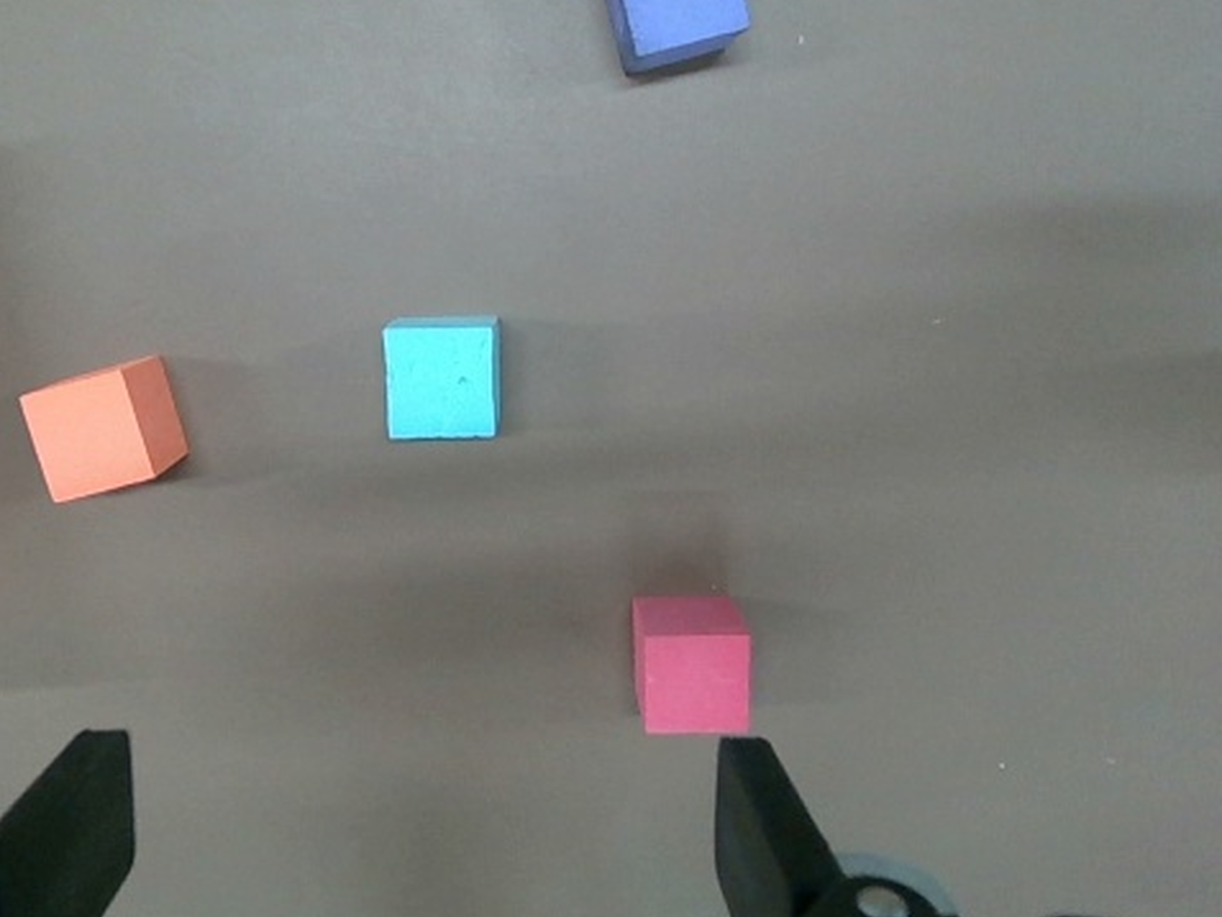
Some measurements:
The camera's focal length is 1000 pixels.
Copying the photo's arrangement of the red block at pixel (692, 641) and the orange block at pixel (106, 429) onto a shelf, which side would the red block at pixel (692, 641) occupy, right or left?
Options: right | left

right

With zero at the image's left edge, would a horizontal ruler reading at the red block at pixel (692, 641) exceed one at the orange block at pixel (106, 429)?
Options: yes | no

yes

